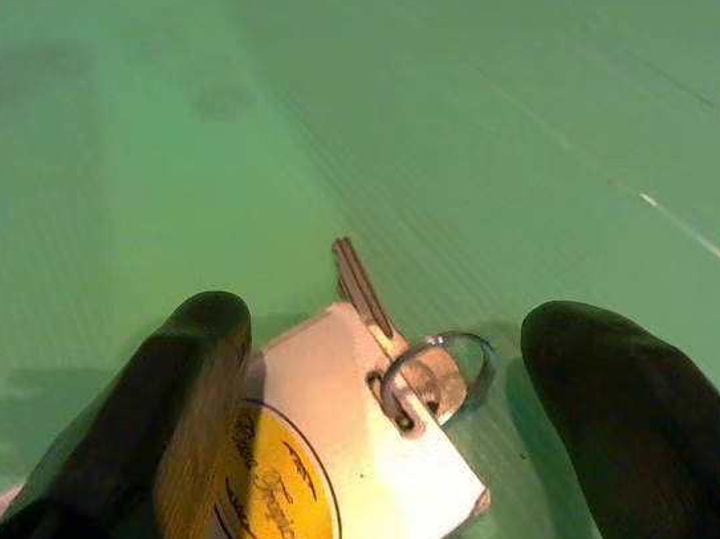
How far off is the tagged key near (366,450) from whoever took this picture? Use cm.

approx. 9.7 centimetres

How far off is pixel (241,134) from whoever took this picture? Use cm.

approx. 16.5 centimetres

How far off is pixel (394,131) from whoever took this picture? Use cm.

approx. 16.4 centimetres

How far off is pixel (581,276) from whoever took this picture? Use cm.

approx. 13.0 centimetres

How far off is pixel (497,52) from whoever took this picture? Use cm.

approx. 18.6 centimetres

